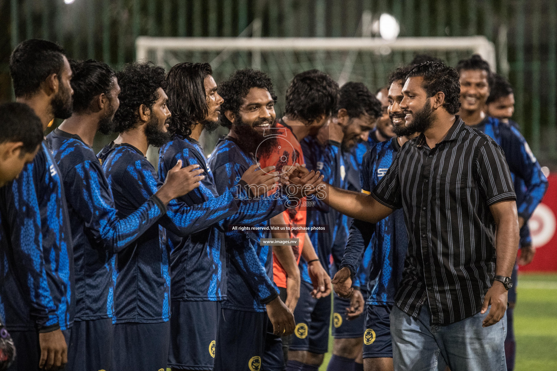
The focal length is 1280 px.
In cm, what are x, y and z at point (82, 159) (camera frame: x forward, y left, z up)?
(586, 90, 12)

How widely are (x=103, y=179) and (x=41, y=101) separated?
1.82 feet

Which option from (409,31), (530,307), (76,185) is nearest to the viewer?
(76,185)

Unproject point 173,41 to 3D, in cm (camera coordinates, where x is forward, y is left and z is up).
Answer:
(2111, 174, 238)

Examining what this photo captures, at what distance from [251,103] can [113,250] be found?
2.24m

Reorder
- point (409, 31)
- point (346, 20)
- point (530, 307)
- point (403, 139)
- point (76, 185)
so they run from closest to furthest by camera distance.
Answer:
point (76, 185) < point (403, 139) < point (530, 307) < point (409, 31) < point (346, 20)

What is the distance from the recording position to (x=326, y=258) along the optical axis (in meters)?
9.70

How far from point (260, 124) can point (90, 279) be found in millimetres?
2148

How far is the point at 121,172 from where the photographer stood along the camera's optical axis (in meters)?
6.49

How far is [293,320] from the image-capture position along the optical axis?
7.30m

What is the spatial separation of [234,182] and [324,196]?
0.55 metres

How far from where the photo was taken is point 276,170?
700 cm

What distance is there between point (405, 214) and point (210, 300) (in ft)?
3.78

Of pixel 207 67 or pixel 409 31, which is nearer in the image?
pixel 207 67

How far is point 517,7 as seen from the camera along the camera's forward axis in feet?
114

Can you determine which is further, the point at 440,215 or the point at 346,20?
the point at 346,20

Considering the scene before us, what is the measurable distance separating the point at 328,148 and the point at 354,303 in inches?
69.1

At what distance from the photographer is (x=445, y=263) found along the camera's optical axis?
251 inches

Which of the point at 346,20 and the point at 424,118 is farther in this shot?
the point at 346,20

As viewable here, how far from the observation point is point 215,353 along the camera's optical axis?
7.24 m

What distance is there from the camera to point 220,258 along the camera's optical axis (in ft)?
23.4

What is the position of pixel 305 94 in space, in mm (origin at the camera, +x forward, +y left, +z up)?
(9641, -207, 689)

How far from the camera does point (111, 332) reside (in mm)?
6023
